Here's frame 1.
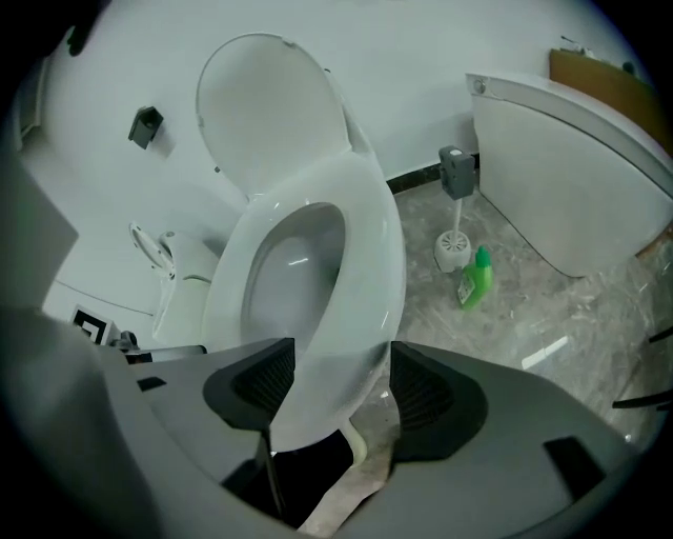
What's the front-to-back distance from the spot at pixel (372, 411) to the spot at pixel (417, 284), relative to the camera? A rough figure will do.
by 0.14 m
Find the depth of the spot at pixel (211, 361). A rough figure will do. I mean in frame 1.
Its depth is about 0.05 m.
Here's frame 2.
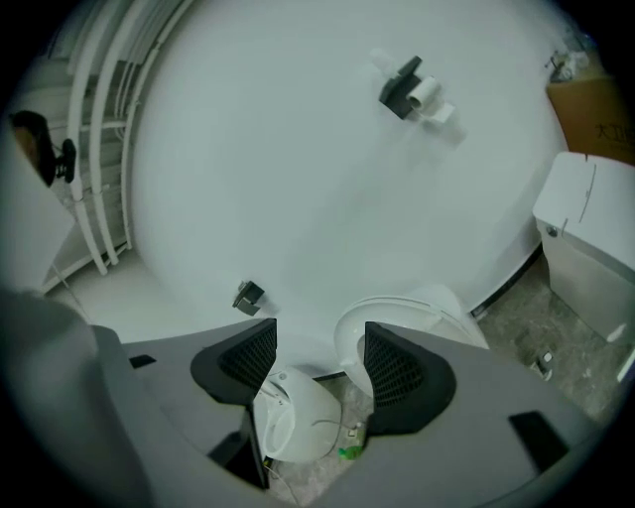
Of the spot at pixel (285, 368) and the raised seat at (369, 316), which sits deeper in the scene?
The spot at pixel (285, 368), it's more distant.
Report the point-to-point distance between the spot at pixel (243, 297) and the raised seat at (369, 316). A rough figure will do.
The distance is about 0.63 m.
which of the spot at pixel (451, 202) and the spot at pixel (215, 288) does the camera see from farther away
The spot at pixel (215, 288) is deeper.
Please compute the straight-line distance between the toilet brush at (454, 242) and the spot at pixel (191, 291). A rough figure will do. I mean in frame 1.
Around 1.17 m.
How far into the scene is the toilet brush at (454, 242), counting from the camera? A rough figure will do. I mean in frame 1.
Its depth is about 0.41 m.
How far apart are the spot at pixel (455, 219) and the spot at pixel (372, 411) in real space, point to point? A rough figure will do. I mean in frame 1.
~0.58 m
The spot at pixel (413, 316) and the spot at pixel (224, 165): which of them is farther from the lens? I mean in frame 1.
The spot at pixel (413, 316) is the more distant one.
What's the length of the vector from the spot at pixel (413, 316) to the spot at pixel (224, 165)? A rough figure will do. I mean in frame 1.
Around 0.70 m.
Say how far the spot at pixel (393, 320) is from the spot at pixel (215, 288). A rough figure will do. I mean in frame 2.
My estimate is 1.04 m.
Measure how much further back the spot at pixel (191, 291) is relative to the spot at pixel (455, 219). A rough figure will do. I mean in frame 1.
Roughly 0.31 m farther from the camera.
